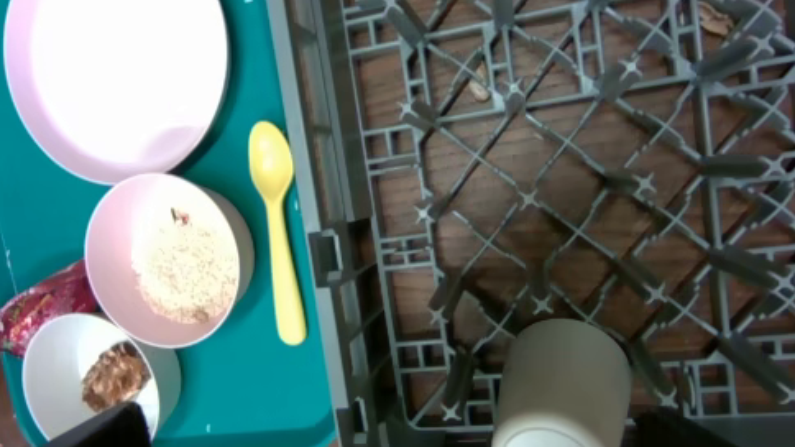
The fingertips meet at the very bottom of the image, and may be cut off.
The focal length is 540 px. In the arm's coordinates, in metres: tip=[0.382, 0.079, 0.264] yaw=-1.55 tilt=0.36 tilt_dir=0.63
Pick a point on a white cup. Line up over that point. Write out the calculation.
White cup: pixel (567, 370)
Spot straight below the gripper: (475, 237)
Gap right in the picture ≈ 0.053 m
Gap up in the picture ≈ -0.058 m
Picture right, in the arm's axes = (cos(yaw), sin(yaw)) = (cos(-1.55), sin(-1.55)) = (0.021, -1.000)
Picture up, in the arm's axes = (-sin(yaw), cos(yaw)) = (1.000, 0.021)
Move = gap right × picture right + gap up × picture up = 0.053 × (0.021, -1.000) + (-0.058) × (1.000, 0.021) = (-0.057, -0.054) m
New position = tip + move = (0.382, 0.079) + (-0.057, -0.054) = (0.325, 0.025) m
Length of the move = √((-0.057)² + (-0.054)²) = 0.079 m
Lined up before moving (within 0.02 m)? 0.079 ≥ 0.02, so no
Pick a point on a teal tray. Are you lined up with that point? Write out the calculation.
Teal tray: pixel (253, 411)
Spot straight below the gripper: (475, 237)
Gap right in the picture ≈ -0.167 m
Gap up in the picture ≈ -0.144 m
Picture right, in the arm's axes = (cos(yaw), sin(yaw)) = (cos(-1.55), sin(-1.55)) = (0.021, -1.000)
Picture up, in the arm's axes = (-sin(yaw), cos(yaw)) = (1.000, 0.021)
Move = gap right × picture right + gap up × picture up = -0.167 × (0.021, -1.000) + (-0.144) × (1.000, 0.021) = (-0.148, 0.164) m
New position = tip + move = (0.382, 0.079) + (-0.148, 0.164) = (0.234, 0.243) m
Length of the move = √((-0.148)² + 0.164²) = 0.221 m
Lined up (within 0.02 m)? 0.221 ≥ 0.02, so no
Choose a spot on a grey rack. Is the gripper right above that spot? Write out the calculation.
Grey rack: pixel (600, 165)
Spot straight below the gripper: (475, 237)
Gap right in the picture ≈ 0.075 m
Gap up in the picture ≈ 0.046 m
Picture right, in the arm's axes = (cos(yaw), sin(yaw)) = (cos(-1.55), sin(-1.55)) = (0.021, -1.000)
Picture up, in the arm's axes = (-sin(yaw), cos(yaw)) = (1.000, 0.021)
Move = gap right × picture right + gap up × picture up = 0.075 × (0.021, -1.000) + 0.046 × (1.000, 0.021) = (0.048, -0.074) m
New position = tip + move = (0.382, 0.079) + (0.048, -0.074) = (0.430, 0.005) m
Length of the move = √(0.048² + (-0.074)²) = 0.088 m
Lined up (within 0.02 m)? 0.088 ≥ 0.02, so no
